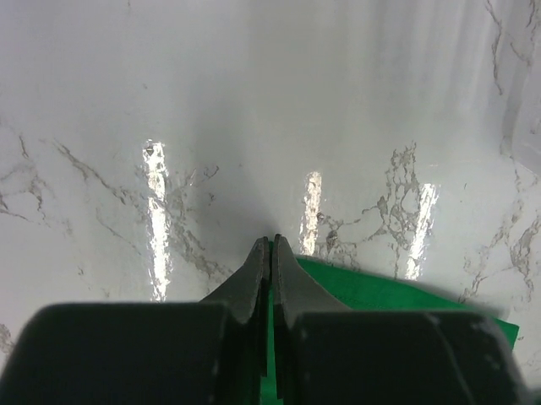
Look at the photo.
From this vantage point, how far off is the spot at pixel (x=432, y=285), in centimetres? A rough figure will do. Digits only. 18
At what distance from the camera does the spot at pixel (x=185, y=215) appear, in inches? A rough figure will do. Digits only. 6
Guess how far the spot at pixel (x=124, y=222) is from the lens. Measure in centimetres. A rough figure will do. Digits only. 14
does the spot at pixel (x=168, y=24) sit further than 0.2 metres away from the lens no
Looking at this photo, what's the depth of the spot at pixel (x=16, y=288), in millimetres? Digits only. 140
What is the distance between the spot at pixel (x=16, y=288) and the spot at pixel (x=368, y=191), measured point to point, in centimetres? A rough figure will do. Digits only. 16
